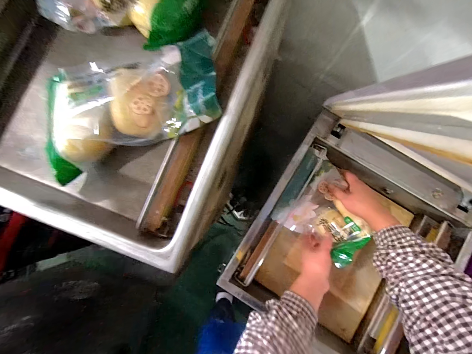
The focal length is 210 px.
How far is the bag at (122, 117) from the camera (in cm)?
27.5
